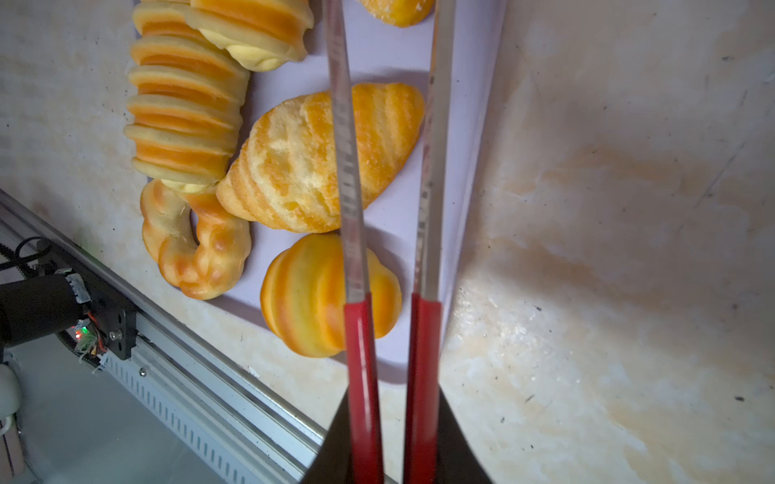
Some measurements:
Input: how far forward must the claw go to be level with the small curved bread at (x=203, y=269)
Answer in a sentence.
Output: Along the gripper's pointing direction, the small curved bread at (x=203, y=269) lies ahead of the fingertips by 4.3 in.
Input: Need the left-right offset of the small curved bread at (x=203, y=269) wrt the fingertips. Answer in a sentence.
Output: Laterally, the small curved bread at (x=203, y=269) lies away from the gripper tips by 5.4 in to the left.
